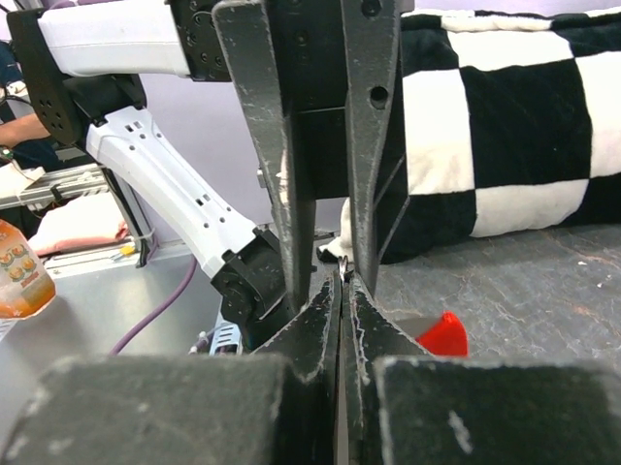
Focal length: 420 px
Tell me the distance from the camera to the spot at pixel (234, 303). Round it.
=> about 18 inches
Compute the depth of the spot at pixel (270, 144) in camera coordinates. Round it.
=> about 7 inches
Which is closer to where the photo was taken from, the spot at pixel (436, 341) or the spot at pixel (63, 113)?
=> the spot at pixel (436, 341)
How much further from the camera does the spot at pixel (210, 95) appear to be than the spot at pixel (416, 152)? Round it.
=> about 6 inches
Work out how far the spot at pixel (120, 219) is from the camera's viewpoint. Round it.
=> about 35 inches
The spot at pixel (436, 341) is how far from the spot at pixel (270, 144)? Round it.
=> about 4 inches
